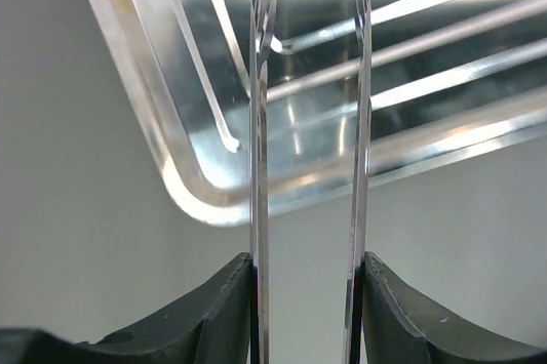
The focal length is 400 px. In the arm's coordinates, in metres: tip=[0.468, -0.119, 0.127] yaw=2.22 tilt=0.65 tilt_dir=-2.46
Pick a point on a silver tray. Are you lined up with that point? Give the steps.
Silver tray: at (496, 56)
Where the gripper would land if lowered straight down: (312, 206)
Offset right in the picture ≈ 0.102 m
Offset up in the picture ≈ 0.085 m
Picture right, in the arm's axes = (cos(yaw), sin(yaw)) = (cos(2.22), sin(2.22)) = (-0.605, 0.797)
Picture up, in the arm's axes = (-sin(yaw), cos(yaw)) = (-0.797, -0.605)
Move = offset right × picture right + offset up × picture up = 0.102 × (-0.605, 0.797) + 0.085 × (-0.797, -0.605) = (-0.129, 0.030) m
Target = tip + move = (0.468, -0.119) + (-0.129, 0.030) = (0.339, -0.089) m
Distance to move = √((-0.129)² + 0.030²) = 0.132 m
Lined up (within 0.02 m)? 0.132 ≥ 0.02, so no
